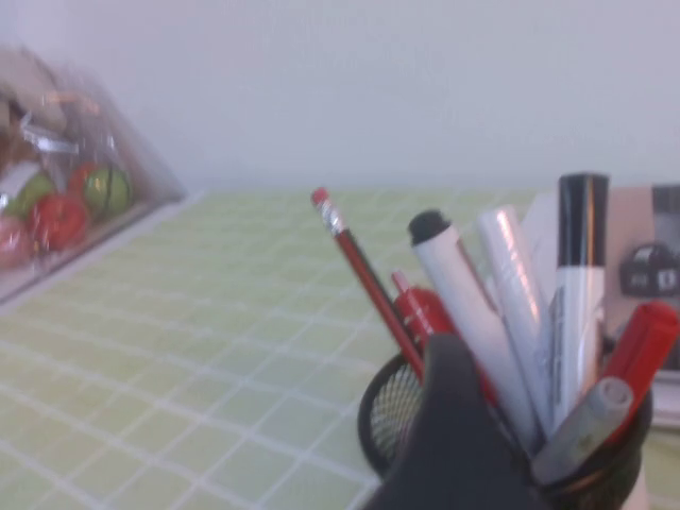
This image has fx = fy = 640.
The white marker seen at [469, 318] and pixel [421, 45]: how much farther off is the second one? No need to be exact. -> 39cm
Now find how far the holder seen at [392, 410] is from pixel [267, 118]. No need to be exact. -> 61cm
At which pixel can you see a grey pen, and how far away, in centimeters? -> [580, 429], 18cm
